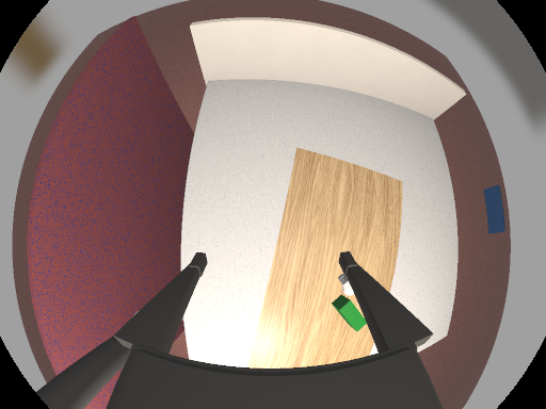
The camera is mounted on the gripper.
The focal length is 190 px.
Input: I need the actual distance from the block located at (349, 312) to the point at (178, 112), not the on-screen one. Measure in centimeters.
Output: approx 80.5 centimeters
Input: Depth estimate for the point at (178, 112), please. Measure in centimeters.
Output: It's 58.5 centimeters away.
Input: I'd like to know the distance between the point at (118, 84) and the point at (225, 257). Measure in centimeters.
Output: Approximately 45.2 centimeters.
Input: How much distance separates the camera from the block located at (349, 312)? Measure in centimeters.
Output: Its depth is about 32.0 centimeters.
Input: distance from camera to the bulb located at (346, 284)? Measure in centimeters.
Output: Depth: 35.2 centimeters.
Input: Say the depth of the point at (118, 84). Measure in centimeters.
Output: Depth: 24.9 centimeters.
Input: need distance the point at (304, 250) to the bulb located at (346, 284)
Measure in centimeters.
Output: Roughly 11.8 centimeters in a straight line.
